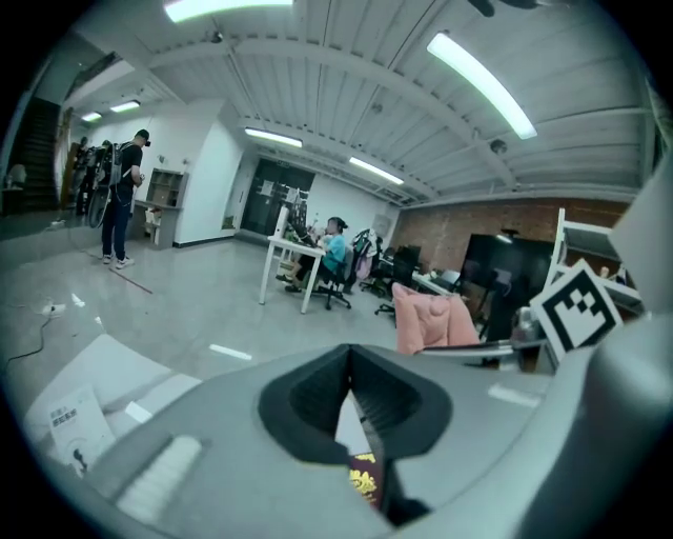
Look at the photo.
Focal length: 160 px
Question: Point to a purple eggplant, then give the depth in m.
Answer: No purple eggplant visible

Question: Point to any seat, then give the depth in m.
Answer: [431, 321], 0.61 metres

